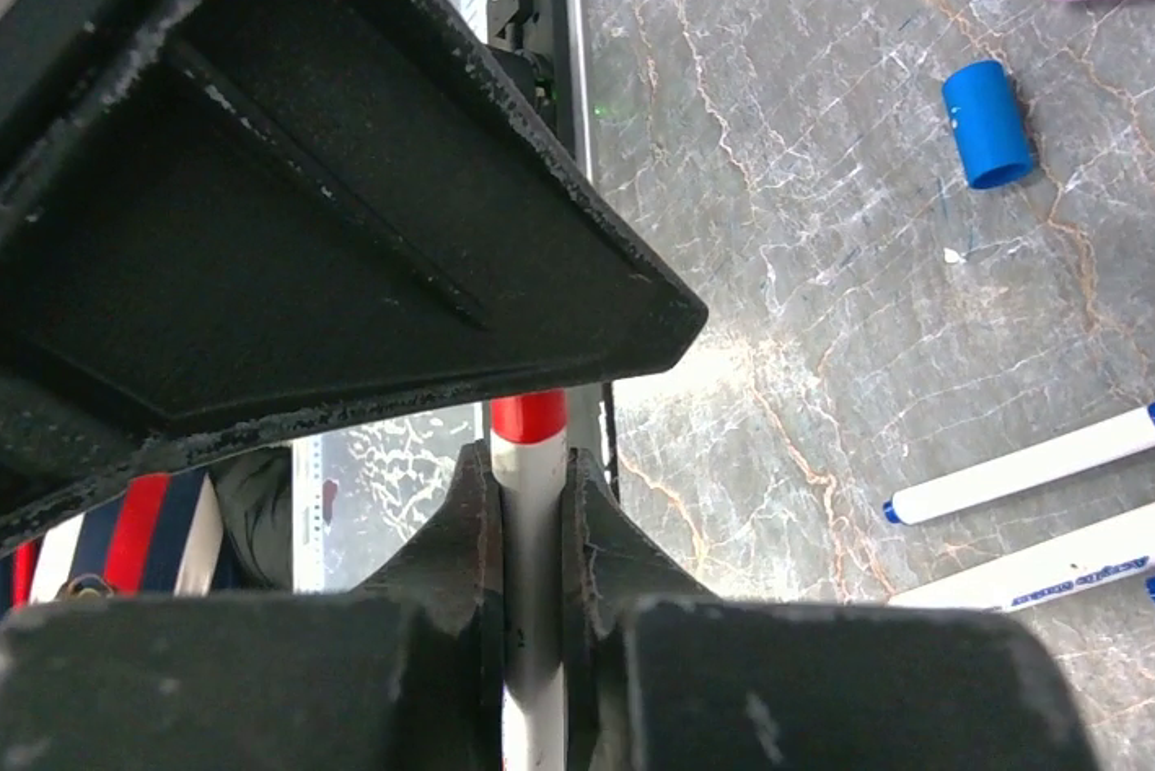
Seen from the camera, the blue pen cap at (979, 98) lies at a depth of 18 centimetres.
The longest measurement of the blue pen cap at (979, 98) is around 3 centimetres.
